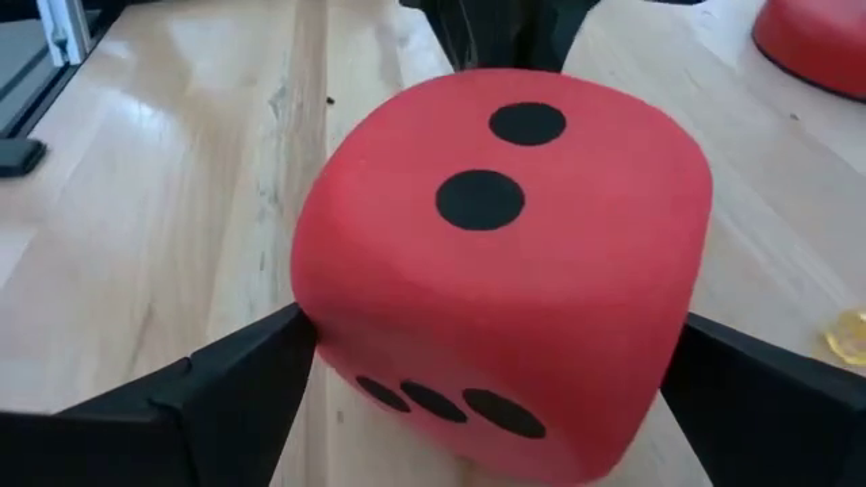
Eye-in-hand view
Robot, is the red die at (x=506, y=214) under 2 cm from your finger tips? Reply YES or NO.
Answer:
NO
